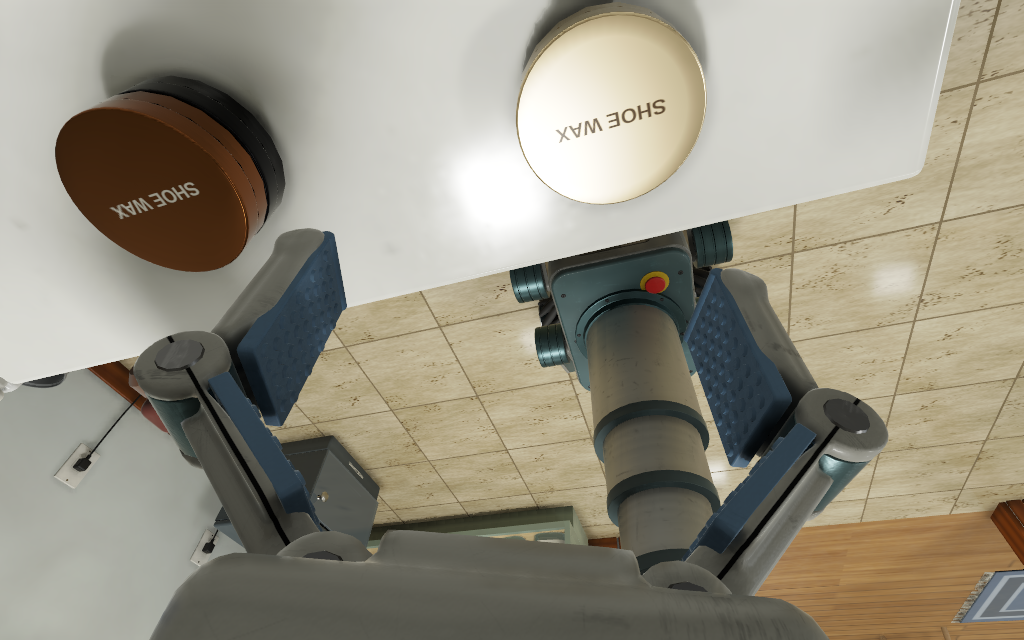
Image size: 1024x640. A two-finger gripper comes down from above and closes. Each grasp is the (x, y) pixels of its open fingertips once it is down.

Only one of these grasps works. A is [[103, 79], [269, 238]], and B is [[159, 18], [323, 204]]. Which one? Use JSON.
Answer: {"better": "A", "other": "slips"}

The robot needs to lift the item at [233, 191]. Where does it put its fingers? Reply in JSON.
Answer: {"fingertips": [[99, 80], [269, 239]]}

